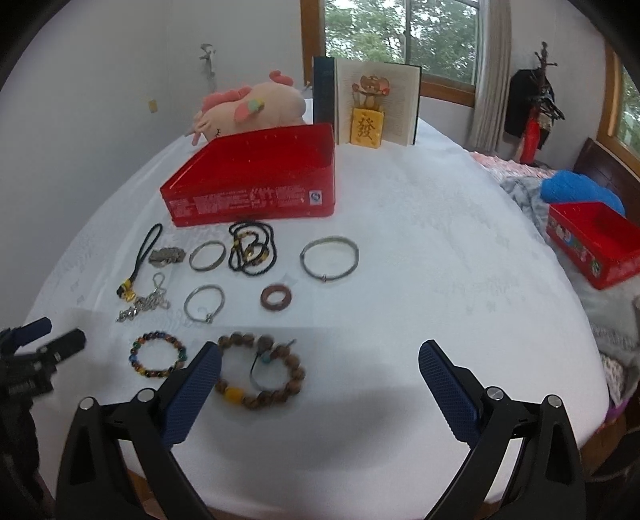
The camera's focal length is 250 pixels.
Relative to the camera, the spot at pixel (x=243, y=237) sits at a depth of 29cm.
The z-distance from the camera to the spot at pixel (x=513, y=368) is 16cm.
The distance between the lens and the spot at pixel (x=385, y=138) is 53cm.
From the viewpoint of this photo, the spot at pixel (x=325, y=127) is 41cm away.
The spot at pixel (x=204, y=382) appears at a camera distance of 9cm.
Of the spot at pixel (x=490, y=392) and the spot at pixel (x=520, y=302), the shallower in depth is the spot at pixel (x=490, y=392).
